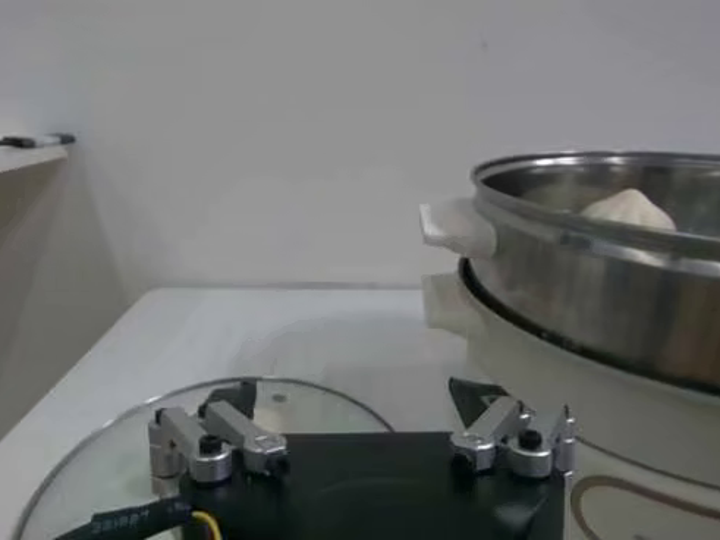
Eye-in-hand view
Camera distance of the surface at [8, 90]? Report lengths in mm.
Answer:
611 mm
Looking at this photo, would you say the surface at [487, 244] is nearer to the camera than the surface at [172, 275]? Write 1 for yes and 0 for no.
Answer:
1
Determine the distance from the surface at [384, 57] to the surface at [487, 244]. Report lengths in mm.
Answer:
391 mm
